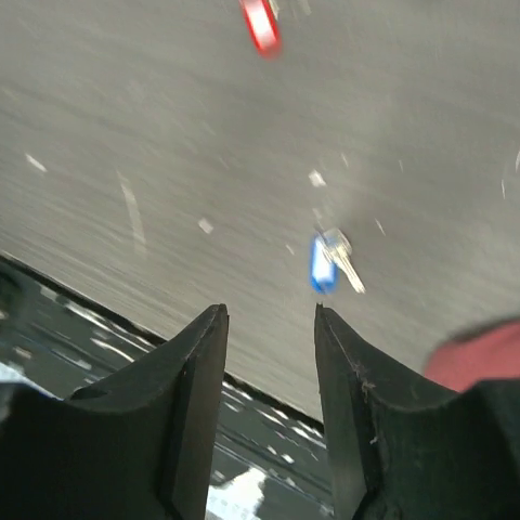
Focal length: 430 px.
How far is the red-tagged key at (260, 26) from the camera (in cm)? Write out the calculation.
Physical size ~ 2.2 cm
Edges: (250, 30), (275, 22)
Size in the image = sqrt((275 - 250)**2 + (30 - 22)**2) = 26 px
Distance = focal length * physical size / size in the image = 430 * 2.2 / 26 = 36.4 cm
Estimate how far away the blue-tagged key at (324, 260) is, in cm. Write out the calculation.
Physical size ~ 4.5 cm
Edges: (324, 241), (324, 294)
Size in the image = 294 - 241 = 53 px
Distance = focal length * physical size / size in the image = 430 * 4.5 / 53 = 36.5 cm
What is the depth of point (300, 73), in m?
0.35
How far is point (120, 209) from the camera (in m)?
0.40
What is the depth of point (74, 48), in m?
0.40
